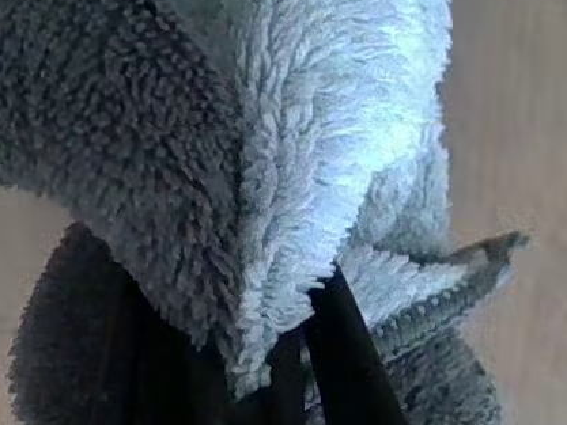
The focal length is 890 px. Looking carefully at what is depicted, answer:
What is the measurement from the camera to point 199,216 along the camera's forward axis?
101mm

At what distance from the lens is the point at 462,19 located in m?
0.224

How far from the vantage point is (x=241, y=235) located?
0.099m

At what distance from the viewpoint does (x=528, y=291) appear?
264mm

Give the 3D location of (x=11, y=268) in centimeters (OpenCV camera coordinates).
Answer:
(-6.7, 1.4, 21.1)

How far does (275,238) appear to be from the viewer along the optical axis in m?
0.102

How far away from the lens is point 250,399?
0.318 feet

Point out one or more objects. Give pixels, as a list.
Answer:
- fuzzy light-grey cloth (231, 45)

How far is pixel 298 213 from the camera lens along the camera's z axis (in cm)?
10.5

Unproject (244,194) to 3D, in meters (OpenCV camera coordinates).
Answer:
(-0.005, -0.002, 0.101)

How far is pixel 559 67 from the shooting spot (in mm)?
238
